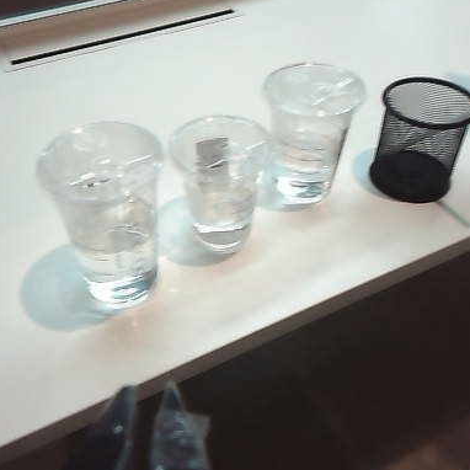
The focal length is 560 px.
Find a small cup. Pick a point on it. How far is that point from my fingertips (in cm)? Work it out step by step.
Where the fingertips would meet: pixel (148, 408), depth ≈ 9.5 cm
Small cup: pixel (219, 151), depth ≈ 49.1 cm
Forward = object depth - fingertip depth = 49.1 - 9.5 = 39.6 cm
Right of the fingertips ≈ 2.3 cm
Down from the fingertips ≈ -6.7 cm
Total distance = √(forward² + right² + down²) = √(39.6² + 2.3² + (-6.7)²) = 40.2 cm
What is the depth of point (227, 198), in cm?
47.4
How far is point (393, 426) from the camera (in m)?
1.13
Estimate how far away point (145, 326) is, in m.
0.48
